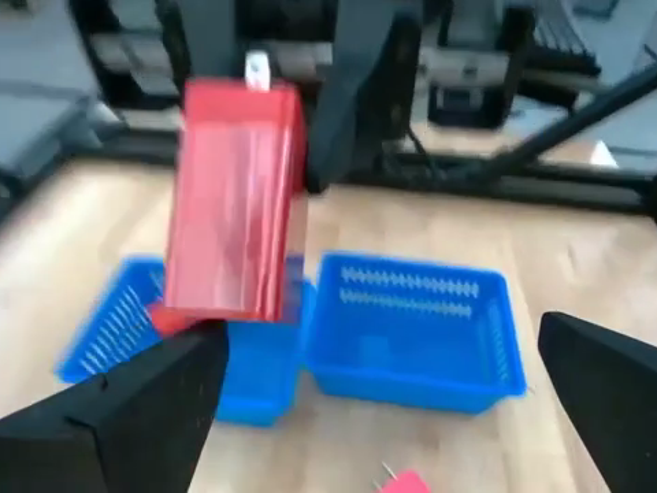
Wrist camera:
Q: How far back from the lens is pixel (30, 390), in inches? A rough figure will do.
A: I'd say 13 inches.
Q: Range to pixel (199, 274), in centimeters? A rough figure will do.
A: Roughly 9 centimeters.
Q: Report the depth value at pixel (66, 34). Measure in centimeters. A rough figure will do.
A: Pixel (66, 34) sits about 311 centimeters away.
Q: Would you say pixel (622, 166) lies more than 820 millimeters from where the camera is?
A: No
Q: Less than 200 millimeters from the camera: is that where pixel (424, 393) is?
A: No
